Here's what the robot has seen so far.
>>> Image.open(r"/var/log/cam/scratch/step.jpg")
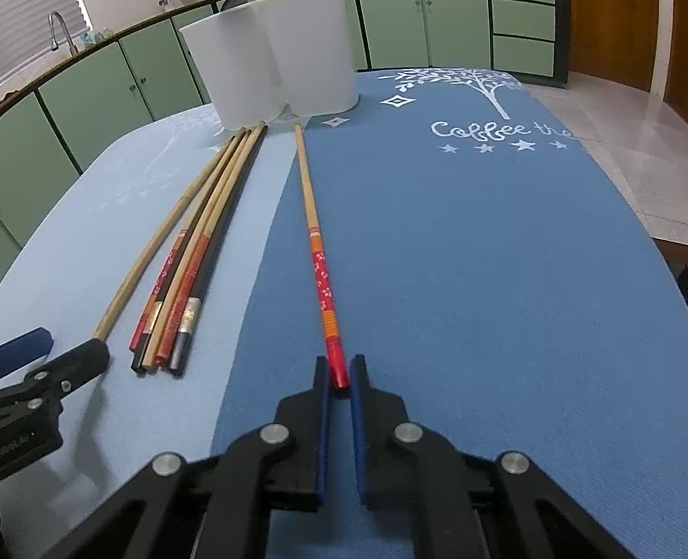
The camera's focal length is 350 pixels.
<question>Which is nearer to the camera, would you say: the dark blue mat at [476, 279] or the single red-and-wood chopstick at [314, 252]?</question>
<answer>Going with the dark blue mat.</answer>
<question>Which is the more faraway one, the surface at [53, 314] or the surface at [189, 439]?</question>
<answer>The surface at [53, 314] is deeper.</answer>
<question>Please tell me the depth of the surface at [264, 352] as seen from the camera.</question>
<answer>The camera is 14.1 centimetres from the surface at [264, 352].</answer>
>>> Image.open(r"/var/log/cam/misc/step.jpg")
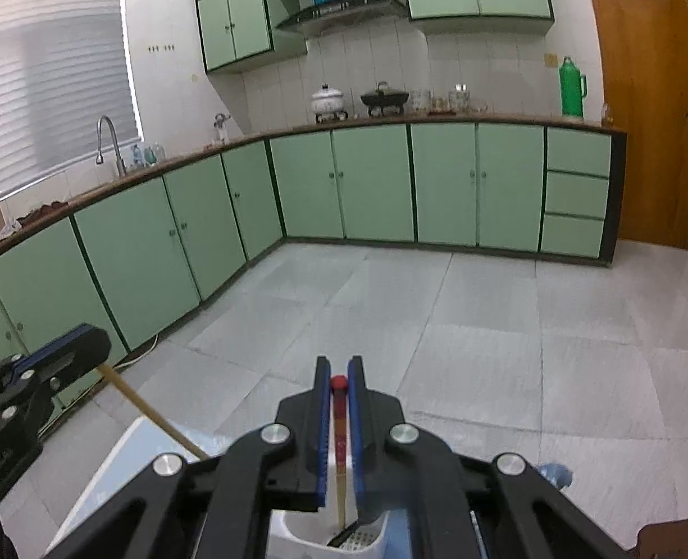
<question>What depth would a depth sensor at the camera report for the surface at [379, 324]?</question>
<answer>Approximately 144.9 centimetres.</answer>
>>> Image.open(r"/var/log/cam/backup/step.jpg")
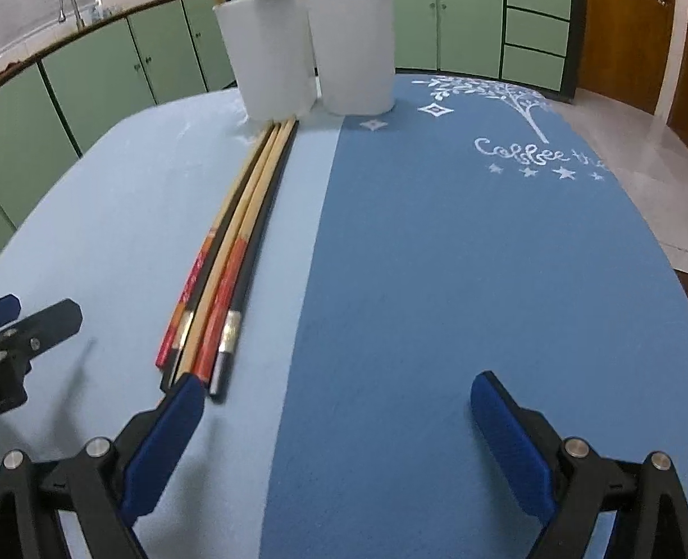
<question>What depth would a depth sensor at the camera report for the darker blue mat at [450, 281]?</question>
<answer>Its depth is about 15.5 centimetres.</answer>
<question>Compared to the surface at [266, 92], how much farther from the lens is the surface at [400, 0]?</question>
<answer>114.2 centimetres farther.</answer>
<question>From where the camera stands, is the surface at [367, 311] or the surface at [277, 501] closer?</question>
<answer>The closer one is the surface at [277, 501].</answer>
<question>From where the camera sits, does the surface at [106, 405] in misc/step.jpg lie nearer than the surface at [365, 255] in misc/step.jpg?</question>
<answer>Yes</answer>
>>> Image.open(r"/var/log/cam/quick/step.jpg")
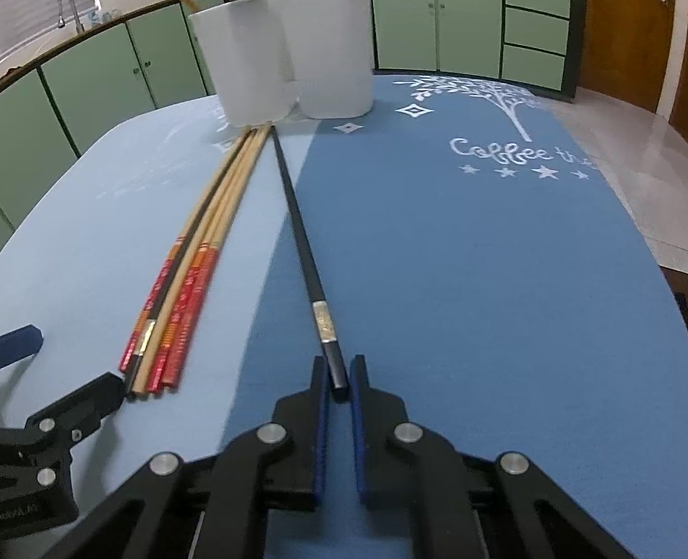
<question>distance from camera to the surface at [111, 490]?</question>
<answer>About 9.9 centimetres.</answer>
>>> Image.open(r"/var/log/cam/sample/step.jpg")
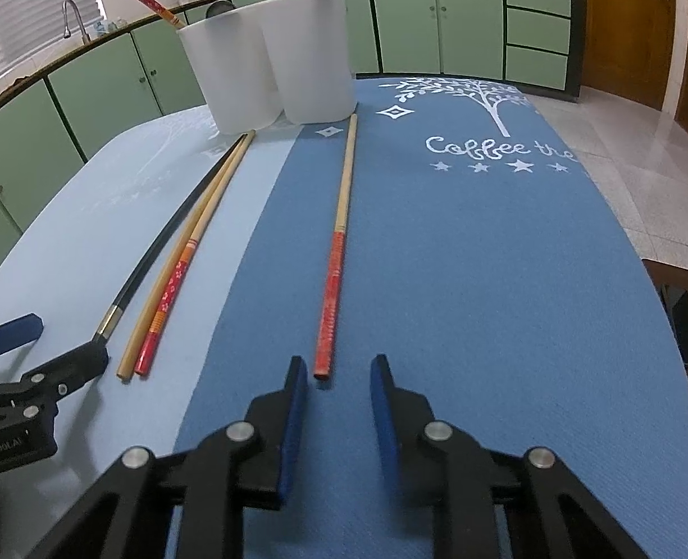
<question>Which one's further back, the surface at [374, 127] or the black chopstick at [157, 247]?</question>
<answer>The surface at [374, 127].</answer>
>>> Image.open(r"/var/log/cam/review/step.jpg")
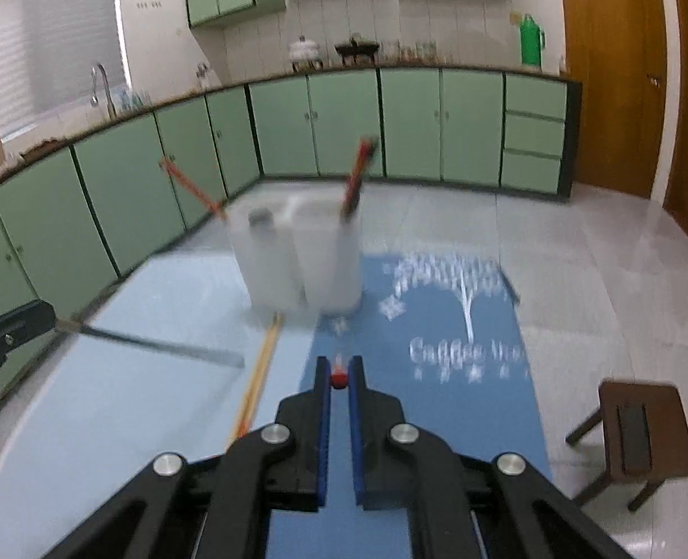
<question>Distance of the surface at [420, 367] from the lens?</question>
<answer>32.6 centimetres from the camera.</answer>
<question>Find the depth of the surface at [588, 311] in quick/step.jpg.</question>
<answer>Its depth is about 13.1 centimetres.</answer>
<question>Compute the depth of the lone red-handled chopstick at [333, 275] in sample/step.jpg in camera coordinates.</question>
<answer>15.9 centimetres.</answer>
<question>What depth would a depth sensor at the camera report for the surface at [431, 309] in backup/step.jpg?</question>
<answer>14.6 centimetres, roughly.</answer>
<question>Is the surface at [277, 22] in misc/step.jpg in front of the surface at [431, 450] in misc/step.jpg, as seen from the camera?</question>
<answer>No</answer>
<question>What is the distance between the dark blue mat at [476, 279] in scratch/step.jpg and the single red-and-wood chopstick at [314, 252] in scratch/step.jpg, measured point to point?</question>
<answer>Looks like 7.9 centimetres.</answer>
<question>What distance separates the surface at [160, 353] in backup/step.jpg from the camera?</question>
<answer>Maybe 14.0 centimetres.</answer>
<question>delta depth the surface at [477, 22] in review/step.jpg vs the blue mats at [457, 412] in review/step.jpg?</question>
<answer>It's 146.3 centimetres deeper.</answer>
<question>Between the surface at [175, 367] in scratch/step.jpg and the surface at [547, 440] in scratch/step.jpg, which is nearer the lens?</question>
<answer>The surface at [547, 440] in scratch/step.jpg is closer.</answer>
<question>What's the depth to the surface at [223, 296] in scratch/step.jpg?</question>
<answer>About 16.6 centimetres from the camera.</answer>
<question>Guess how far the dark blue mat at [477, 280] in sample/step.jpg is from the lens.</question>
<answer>Roughly 15.0 centimetres.</answer>
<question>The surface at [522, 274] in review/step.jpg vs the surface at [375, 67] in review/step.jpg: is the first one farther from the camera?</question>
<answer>No</answer>
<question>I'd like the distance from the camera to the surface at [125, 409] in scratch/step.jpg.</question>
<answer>About 13.1 centimetres from the camera.</answer>
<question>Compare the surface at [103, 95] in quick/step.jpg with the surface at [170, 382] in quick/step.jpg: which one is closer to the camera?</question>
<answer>Looks like the surface at [170, 382] in quick/step.jpg.</answer>
